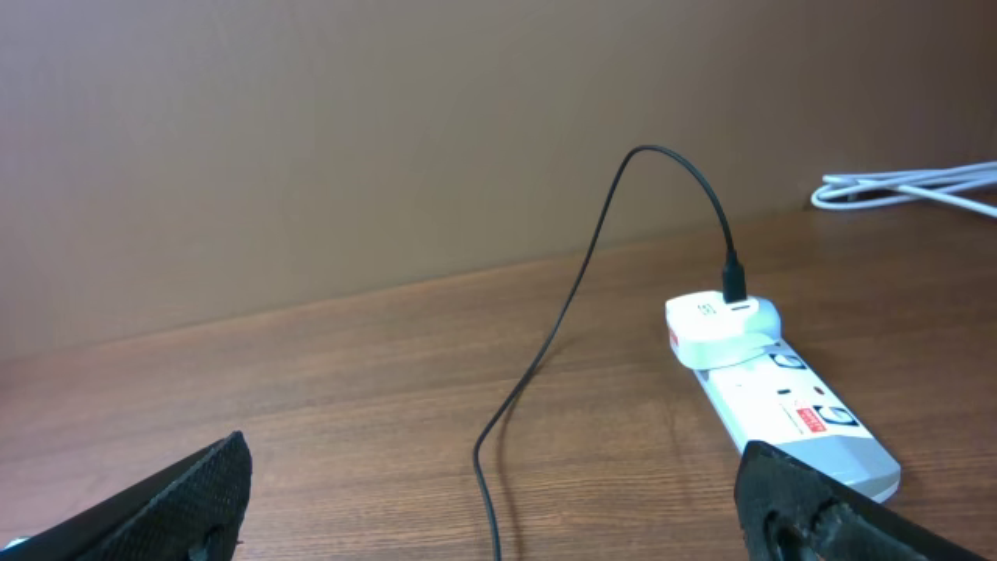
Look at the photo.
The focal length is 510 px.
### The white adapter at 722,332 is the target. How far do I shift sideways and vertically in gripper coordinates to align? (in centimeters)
right 15 and down 10

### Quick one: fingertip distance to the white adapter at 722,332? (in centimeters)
28

